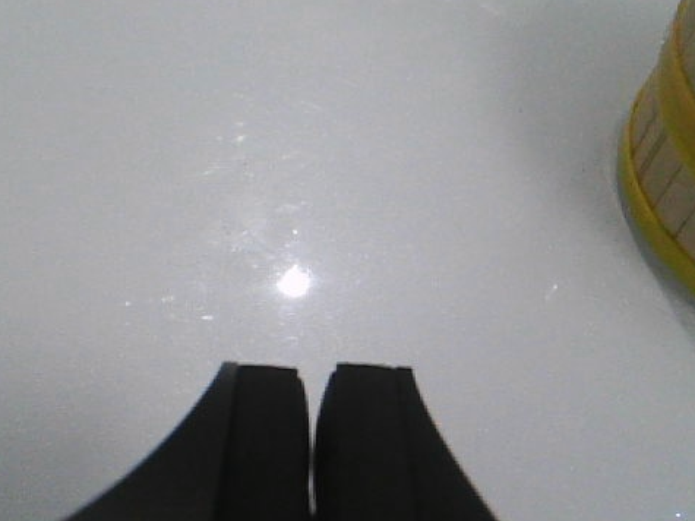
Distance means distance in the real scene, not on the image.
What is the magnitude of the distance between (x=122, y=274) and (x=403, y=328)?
13.8 cm

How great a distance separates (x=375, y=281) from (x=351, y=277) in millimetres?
12

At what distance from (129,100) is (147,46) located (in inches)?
1.80

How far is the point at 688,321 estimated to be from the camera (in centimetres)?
34.4

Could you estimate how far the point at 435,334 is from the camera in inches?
13.16

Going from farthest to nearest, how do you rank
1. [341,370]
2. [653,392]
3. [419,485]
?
[653,392]
[341,370]
[419,485]

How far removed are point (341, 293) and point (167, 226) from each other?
0.315 ft

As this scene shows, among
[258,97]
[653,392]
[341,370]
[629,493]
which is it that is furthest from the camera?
[258,97]

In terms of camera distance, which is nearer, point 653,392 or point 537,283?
point 653,392

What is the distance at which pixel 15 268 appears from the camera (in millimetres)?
343

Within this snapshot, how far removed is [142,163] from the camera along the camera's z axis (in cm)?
38.2

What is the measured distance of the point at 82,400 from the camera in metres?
0.31

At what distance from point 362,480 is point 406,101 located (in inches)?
13.88

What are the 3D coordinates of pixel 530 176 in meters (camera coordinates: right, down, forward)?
(0.097, -0.045, 0.388)

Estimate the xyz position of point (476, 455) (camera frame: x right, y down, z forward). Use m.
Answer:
(0.054, 0.082, 0.304)

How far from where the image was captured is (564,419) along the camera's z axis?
1.034ft

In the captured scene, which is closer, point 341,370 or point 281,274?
point 341,370

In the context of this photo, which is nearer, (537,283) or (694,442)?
(694,442)

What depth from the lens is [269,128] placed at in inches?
15.72

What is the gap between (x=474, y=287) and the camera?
0.35 metres

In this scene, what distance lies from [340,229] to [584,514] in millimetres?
168

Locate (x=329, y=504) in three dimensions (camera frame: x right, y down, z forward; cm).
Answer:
(-0.2, 2.7, 8.0)

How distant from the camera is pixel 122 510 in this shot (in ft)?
0.24
